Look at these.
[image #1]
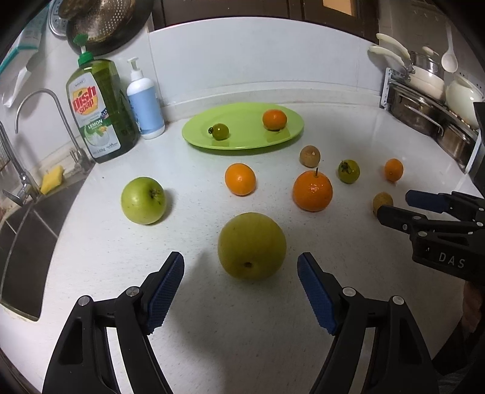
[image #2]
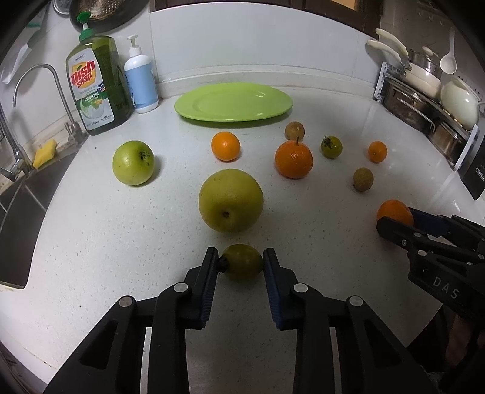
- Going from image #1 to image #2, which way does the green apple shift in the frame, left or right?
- right
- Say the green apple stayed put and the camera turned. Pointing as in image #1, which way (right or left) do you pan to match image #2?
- left
